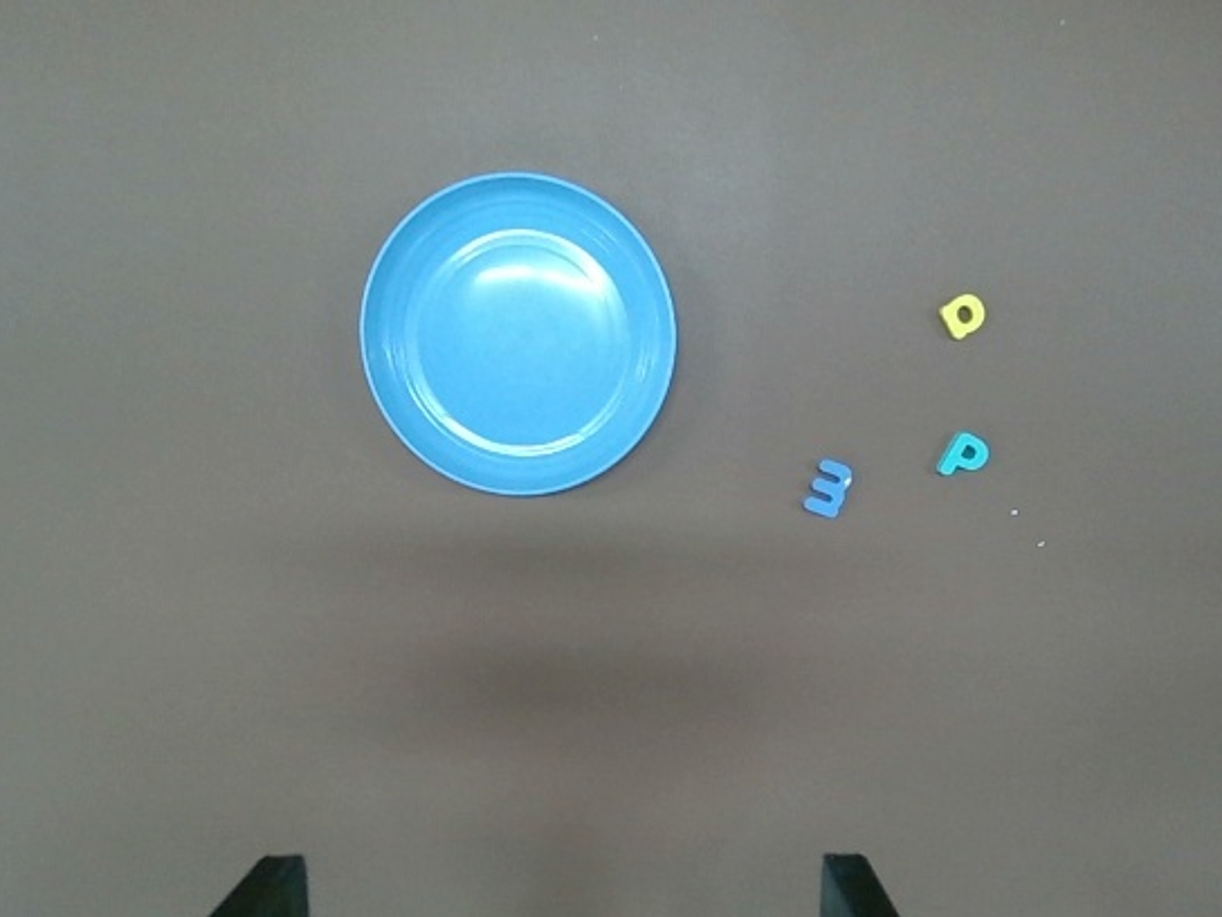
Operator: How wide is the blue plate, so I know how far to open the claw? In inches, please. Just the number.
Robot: 7.7
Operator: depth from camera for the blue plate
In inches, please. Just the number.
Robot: 22.1
